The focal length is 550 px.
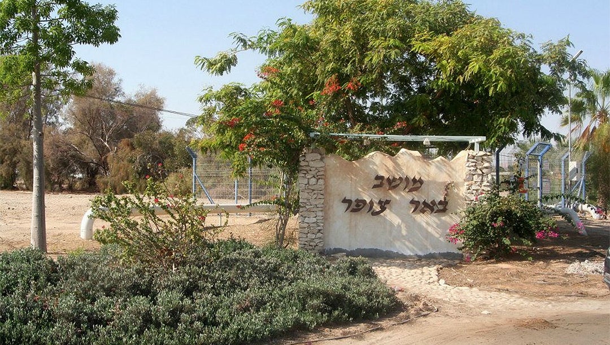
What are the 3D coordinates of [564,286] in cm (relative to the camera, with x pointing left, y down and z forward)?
(-431, 189, 907)

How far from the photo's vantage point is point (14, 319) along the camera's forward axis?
5.33 metres

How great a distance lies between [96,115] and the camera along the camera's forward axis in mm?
39750

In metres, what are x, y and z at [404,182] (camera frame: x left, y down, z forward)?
(-2.06, 0.21, 11.34)

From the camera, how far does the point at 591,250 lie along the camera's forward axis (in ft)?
40.5

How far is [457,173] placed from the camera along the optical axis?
37.7 feet

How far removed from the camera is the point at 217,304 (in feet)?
20.0

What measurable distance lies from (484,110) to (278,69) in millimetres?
5292

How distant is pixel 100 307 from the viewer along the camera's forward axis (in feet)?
18.7

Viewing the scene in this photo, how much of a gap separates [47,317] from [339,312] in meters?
3.15

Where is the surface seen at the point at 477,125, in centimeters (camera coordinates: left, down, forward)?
(-420, -115, 1330)

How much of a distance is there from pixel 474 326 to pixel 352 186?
5126 mm

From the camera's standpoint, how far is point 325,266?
8.34m

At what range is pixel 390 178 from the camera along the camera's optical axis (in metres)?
11.3

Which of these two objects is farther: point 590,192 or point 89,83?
point 590,192

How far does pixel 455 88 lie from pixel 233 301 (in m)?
8.58

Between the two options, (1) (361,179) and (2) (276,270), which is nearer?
(2) (276,270)

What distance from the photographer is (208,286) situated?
257 inches

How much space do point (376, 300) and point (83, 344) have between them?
11.5 ft

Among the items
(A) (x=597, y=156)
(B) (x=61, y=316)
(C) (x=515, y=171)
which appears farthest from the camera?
(A) (x=597, y=156)

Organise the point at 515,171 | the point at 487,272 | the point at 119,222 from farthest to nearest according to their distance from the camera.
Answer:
1. the point at 515,171
2. the point at 487,272
3. the point at 119,222

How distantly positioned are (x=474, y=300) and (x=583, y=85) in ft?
38.4

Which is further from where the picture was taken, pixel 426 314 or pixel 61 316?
pixel 426 314
